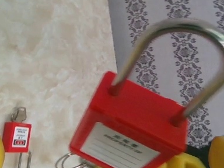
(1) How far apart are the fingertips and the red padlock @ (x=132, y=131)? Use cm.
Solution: Around 1.6 centimetres, I'd say.
